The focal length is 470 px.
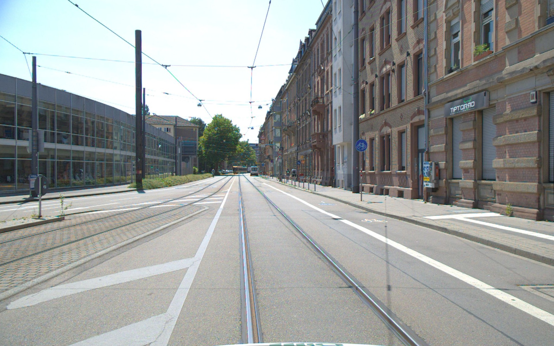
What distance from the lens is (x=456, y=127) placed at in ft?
60.7

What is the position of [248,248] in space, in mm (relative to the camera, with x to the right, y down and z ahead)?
(-646, 1486, 9217)

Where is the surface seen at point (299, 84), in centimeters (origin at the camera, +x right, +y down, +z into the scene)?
(249, -1095, 6280)

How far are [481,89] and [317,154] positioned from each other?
111ft

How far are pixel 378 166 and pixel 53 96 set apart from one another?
2362 cm

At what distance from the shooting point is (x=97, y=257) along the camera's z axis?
798 cm

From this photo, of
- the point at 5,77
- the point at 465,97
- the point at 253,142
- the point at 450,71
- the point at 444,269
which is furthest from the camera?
the point at 253,142

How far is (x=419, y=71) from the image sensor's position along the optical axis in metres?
22.0

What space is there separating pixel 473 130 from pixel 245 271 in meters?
12.3

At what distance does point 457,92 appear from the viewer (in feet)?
57.6

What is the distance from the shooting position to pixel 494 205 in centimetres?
1507

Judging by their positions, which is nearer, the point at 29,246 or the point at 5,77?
the point at 29,246

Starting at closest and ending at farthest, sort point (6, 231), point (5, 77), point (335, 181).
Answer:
point (6, 231) < point (5, 77) < point (335, 181)

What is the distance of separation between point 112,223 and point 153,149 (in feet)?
171

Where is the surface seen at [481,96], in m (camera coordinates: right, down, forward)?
(6.73, -2.36, 15.66)

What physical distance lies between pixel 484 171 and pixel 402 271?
35.0 feet

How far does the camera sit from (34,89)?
27.2 m

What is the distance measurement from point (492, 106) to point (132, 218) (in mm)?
12387

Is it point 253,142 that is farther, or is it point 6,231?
point 253,142

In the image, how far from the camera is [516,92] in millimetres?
13697

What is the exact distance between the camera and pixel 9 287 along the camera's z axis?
5.97m

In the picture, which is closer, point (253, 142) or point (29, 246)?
point (29, 246)

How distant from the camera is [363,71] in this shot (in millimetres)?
31142
